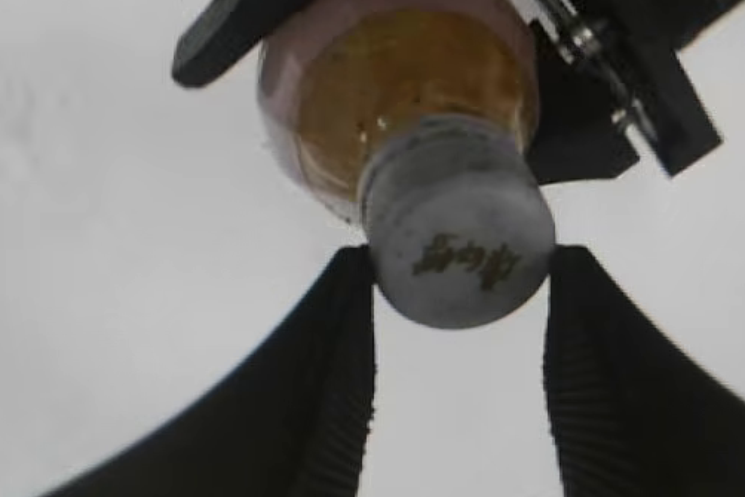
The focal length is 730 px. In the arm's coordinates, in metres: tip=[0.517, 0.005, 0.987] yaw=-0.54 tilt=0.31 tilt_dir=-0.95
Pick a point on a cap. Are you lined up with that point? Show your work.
Cap: at (460, 242)
Spot straight below the gripper: (464, 303)
Offset right in the picture ≈ -0.002 m
Offset up in the picture ≈ 0.017 m
Picture right, in the arm's axes = (cos(yaw), sin(yaw)) = (cos(-0.54), sin(-0.54)) = (0.858, -0.514)
Picture up, in the arm's axes = (-sin(yaw), cos(yaw)) = (0.514, 0.858)
Move = offset right · picture right + offset up · picture up = -0.002 · (0.858, -0.514) + 0.017 · (0.514, 0.858) = (0.007, 0.016) m
Target = tip + move = (0.517, 0.005) + (0.007, 0.016) = (0.524, 0.021) m
Length of the move = √(0.007² + 0.016²) = 0.017 m
Lined up (within 0.02 m)? 0.017 < 0.02, so yes
